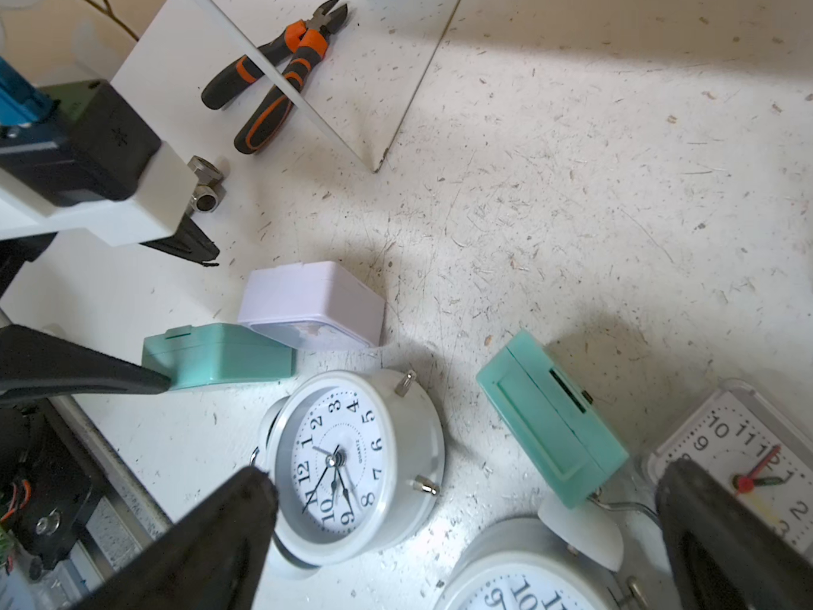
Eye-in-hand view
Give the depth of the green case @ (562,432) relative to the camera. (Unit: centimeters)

That's 16.0 cm.

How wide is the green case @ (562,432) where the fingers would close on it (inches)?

About 1.3 in across.

